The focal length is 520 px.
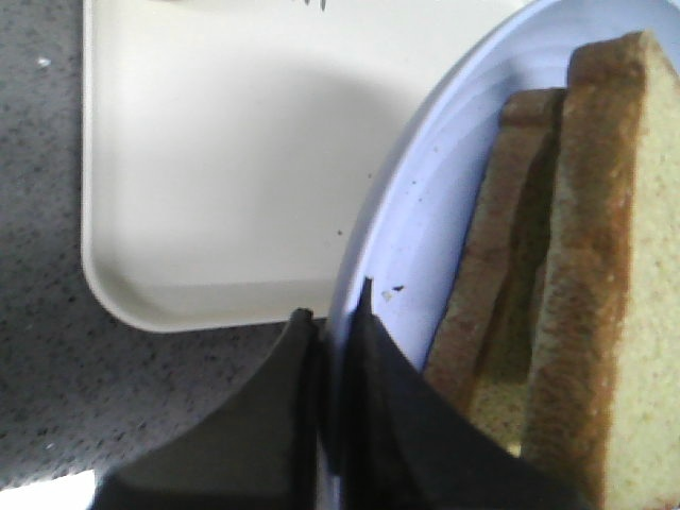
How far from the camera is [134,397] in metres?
0.211

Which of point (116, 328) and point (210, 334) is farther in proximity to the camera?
point (210, 334)

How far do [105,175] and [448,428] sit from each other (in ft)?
0.649

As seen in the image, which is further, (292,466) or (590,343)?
(590,343)

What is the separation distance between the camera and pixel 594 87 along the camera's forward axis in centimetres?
15.5

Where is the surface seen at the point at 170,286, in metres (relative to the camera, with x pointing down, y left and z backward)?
(0.024, 0.074, -0.228)

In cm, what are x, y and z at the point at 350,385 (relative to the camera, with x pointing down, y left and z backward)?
(3.2, -0.2, -10.9)

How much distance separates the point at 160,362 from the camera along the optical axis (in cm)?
22.1

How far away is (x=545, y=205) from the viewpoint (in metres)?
0.164

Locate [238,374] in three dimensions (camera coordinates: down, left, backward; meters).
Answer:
(0.066, 0.047, -0.241)

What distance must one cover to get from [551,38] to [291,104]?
165mm

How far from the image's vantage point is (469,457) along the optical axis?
68 millimetres

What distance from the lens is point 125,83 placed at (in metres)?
0.242

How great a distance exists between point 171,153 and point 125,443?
12.7cm

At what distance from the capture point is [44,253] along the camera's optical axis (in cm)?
20.6

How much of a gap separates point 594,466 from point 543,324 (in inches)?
1.38

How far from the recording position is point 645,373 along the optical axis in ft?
0.446

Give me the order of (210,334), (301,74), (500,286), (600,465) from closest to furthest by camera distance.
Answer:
(600,465)
(500,286)
(210,334)
(301,74)

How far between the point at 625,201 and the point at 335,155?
0.195 m

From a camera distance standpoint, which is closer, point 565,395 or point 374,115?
point 565,395

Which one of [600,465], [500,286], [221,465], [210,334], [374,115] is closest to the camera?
[221,465]

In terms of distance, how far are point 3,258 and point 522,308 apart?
186 mm

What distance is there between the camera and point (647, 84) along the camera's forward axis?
146mm
